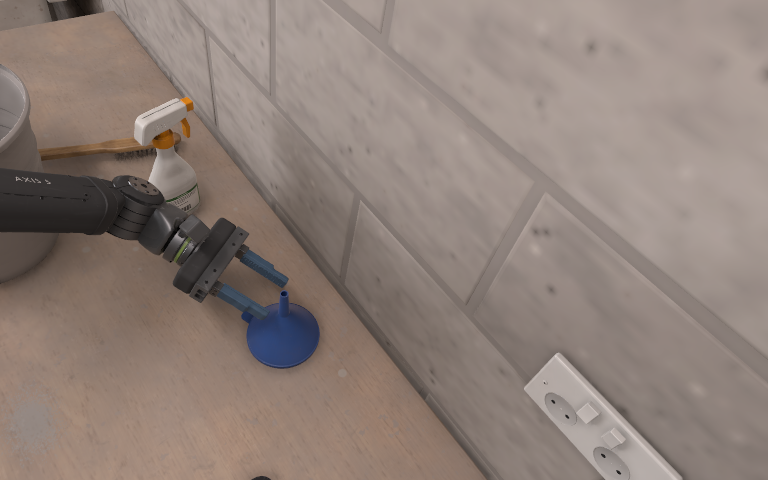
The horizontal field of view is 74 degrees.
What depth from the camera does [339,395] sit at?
77.9cm

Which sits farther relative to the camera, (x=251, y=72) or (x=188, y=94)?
(x=188, y=94)

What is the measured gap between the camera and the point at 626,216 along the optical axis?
39.0 cm

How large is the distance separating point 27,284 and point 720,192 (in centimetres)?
92.0

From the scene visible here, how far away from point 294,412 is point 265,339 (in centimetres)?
11.6

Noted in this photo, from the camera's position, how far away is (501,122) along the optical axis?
1.472 ft

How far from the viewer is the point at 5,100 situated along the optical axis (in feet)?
2.534

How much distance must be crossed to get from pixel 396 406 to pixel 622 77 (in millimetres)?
585

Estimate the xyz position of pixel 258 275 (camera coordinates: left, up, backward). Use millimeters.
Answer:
(217, -61, -888)

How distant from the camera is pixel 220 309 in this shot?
0.836 meters

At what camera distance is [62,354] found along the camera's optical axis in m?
0.751

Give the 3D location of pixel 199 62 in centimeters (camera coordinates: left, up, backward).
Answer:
(35.3, 34.0, -98.2)

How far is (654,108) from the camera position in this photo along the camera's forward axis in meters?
0.340

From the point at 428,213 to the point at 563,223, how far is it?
0.608 ft

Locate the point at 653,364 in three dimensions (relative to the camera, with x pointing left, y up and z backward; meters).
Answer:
(-0.224, -0.104, -0.427)

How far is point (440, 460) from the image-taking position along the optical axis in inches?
29.27

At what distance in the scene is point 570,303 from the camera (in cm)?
47.2

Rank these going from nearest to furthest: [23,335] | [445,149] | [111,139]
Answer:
[445,149]
[23,335]
[111,139]

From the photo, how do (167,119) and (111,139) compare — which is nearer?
(167,119)

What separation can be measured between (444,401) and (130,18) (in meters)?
1.143

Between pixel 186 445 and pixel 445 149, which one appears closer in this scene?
pixel 445 149

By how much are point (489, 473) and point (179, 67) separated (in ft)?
3.220

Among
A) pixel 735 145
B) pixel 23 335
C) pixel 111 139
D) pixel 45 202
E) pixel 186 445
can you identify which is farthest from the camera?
pixel 111 139
